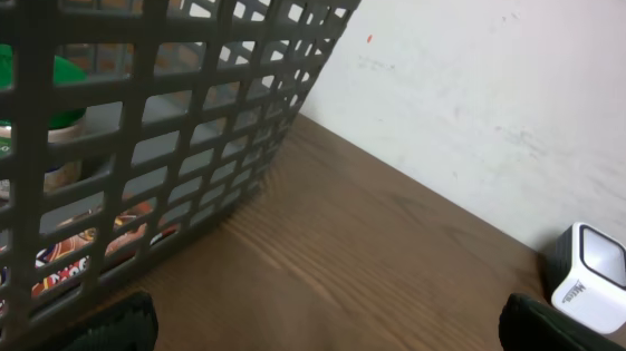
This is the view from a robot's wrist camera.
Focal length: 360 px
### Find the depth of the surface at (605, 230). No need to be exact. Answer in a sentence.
Seen from the camera, the surface at (605, 230) lies at a depth of 52 cm.

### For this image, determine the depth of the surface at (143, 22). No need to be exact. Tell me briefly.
The depth of the surface at (143, 22) is 11 cm.

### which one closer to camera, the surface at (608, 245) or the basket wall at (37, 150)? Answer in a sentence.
Between the basket wall at (37, 150) and the surface at (608, 245), the nearer to the camera turns out to be the basket wall at (37, 150).

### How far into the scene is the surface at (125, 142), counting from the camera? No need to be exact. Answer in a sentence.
The image puts the surface at (125, 142) at a depth of 14 cm.

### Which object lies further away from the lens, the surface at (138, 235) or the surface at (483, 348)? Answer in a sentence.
Checking the surface at (138, 235) against the surface at (483, 348), the farther from the camera turns out to be the surface at (483, 348).

